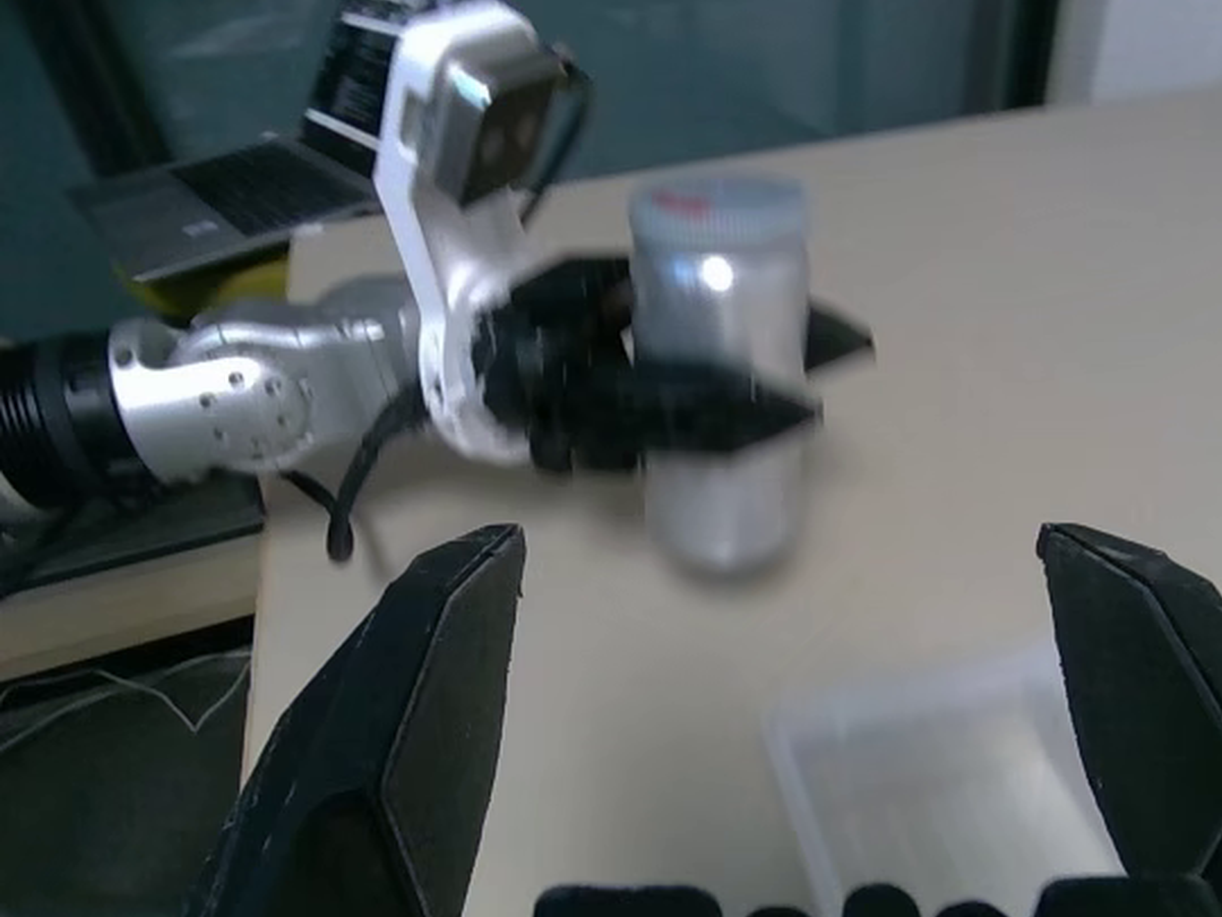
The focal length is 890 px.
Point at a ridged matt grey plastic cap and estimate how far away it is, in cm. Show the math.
Position in the image: (686, 211)
Edges: (630, 217), (806, 209)
Apparent size = sqrt((806 - 630)^2 + (217 - 209)^2) = 176 px
Real size ≈ 5.4 cm
Distance from the camera = focal length * real size / apparent size = 890 * 5.4 / 176 = 27.3 cm
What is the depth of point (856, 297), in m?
0.555
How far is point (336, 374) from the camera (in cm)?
32.1
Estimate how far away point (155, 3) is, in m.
0.987
